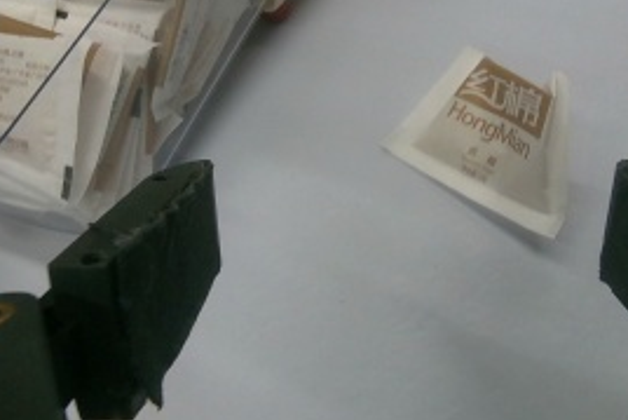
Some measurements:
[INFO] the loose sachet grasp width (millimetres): 41
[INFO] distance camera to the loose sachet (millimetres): 167
